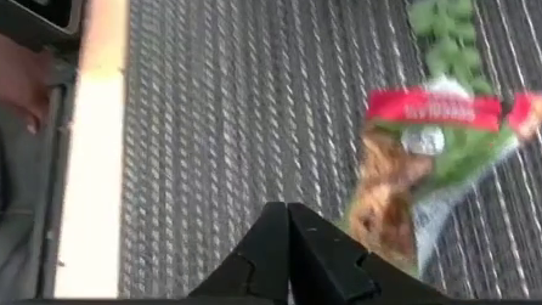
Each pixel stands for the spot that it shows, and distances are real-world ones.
Q1. Next, the distance between point (441, 9) and point (509, 129).
A1. About 47 millimetres

Q2. Would point (180, 288) be farther from the viewpoint than point (105, 69)?
A2. No

Q3. Of the two, point (41, 24) and point (441, 9), which is closest to the camera?
A3. Point (441, 9)

Q4. Point (509, 129) and point (24, 24): how much farther off is the second one?
A4. About 64 millimetres

Q5. How far apart are point (180, 288) and point (24, 24) in real space, point to point?
A5. About 150 millimetres

Q6. the depth at point (108, 5)?
A6. About 202 millimetres

